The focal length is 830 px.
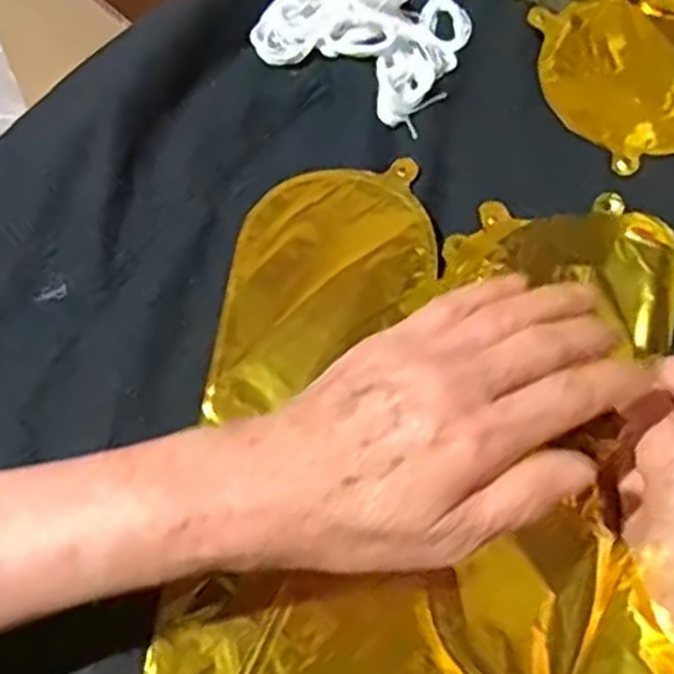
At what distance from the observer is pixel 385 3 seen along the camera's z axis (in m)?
0.502

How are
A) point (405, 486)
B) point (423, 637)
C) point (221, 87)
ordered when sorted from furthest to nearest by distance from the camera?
point (221, 87), point (423, 637), point (405, 486)

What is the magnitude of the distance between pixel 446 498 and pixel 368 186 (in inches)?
8.93

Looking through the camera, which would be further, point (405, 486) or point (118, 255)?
point (118, 255)

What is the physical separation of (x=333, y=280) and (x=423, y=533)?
182mm

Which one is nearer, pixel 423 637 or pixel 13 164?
pixel 423 637

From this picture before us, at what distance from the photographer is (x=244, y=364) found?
0.423 meters

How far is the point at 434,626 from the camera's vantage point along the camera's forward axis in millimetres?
375

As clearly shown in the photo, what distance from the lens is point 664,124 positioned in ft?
1.629

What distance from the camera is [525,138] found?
1.602ft

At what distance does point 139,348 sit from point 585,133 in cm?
29.1

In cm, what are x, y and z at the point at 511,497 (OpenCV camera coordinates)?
(6.4, 5.9, 30.8)

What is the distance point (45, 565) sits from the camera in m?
0.288

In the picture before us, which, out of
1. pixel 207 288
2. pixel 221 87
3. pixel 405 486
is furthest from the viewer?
pixel 221 87

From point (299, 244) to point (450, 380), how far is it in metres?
0.173

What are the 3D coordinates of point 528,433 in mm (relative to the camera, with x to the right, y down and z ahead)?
(71, 36, 310)

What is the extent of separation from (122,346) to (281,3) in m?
0.234

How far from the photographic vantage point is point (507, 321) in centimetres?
33.6

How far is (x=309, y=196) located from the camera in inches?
18.41

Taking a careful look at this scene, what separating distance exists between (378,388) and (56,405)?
0.184 m

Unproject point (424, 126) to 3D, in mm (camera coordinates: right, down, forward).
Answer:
(52, -125, 488)

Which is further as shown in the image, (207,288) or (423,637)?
(207,288)

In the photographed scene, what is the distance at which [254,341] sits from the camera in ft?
1.407
